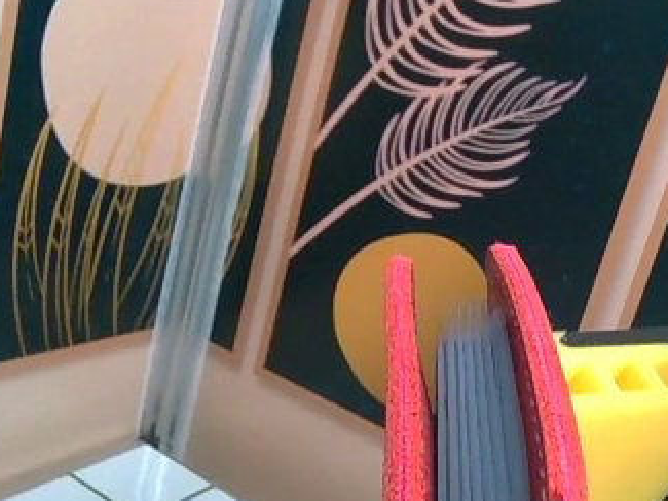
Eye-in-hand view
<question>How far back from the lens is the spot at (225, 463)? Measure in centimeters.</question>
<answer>92.9 cm.</answer>
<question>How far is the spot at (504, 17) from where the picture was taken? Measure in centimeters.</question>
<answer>69.8 cm.</answer>
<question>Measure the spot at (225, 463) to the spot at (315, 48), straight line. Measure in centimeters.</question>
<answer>46.3 cm.</answer>
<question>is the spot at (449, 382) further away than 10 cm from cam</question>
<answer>No.</answer>
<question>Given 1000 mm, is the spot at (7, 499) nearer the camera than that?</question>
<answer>Yes.</answer>
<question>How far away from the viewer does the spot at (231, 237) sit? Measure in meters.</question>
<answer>0.890 m.</answer>
